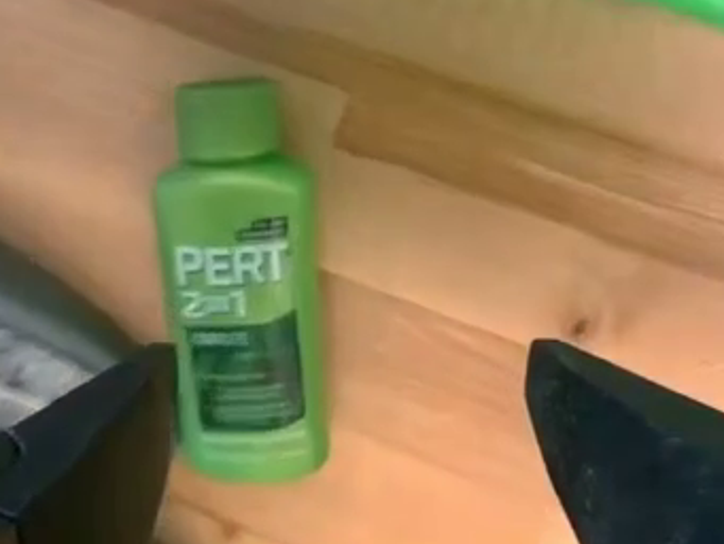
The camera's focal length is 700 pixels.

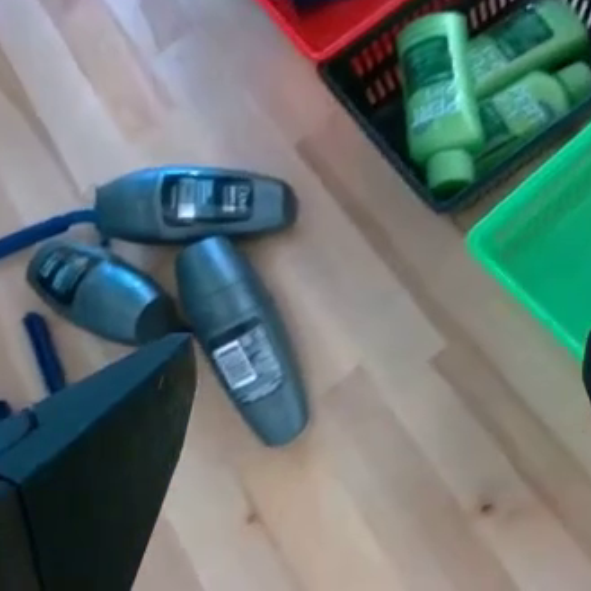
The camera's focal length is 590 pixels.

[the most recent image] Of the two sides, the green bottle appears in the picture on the right.
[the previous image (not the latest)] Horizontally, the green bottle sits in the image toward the left.
